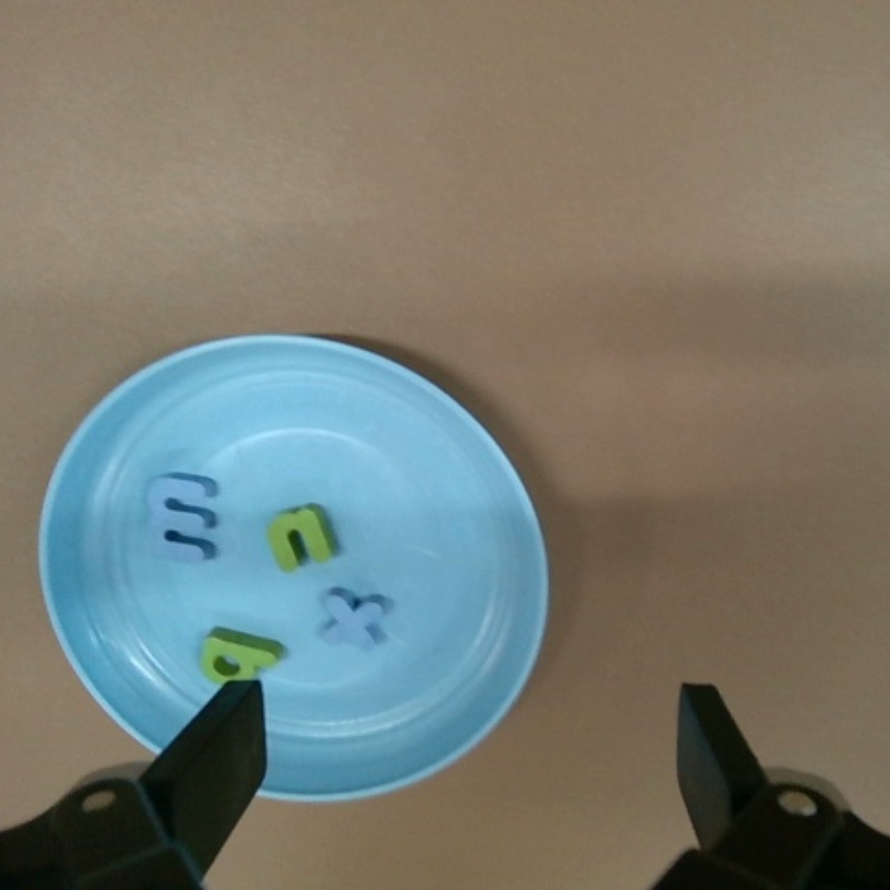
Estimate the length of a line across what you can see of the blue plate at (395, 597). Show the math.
Real size ≈ 19.8 cm
Edges: (56, 468), (535, 659)
Apparent size = √((535 − 56)² + (659 − 468)²) = 516 px
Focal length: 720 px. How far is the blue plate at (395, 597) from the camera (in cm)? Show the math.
Depth = focal length × real size / apparent size = 720 × 19.8 / 516 = 27.6 cm
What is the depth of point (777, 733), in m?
0.34
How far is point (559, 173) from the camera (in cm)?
27.0
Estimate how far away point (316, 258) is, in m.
0.28
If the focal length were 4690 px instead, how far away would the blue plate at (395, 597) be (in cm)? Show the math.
Depth = focal length × real size / apparent size = 4690 × 19.8 / 516 = 180.0 cm
